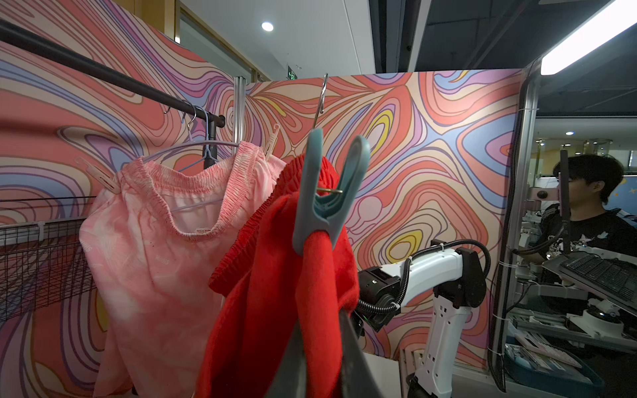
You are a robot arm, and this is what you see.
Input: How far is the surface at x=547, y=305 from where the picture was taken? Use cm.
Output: approximately 115.1 cm
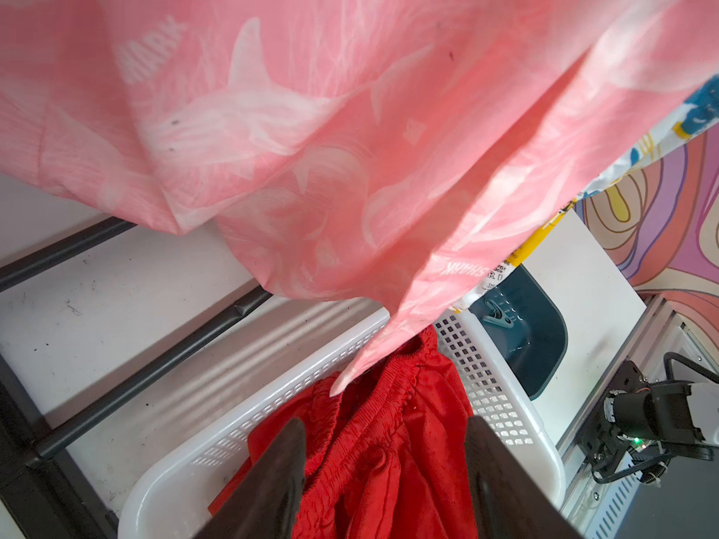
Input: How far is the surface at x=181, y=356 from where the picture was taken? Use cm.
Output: approximately 35.0 cm
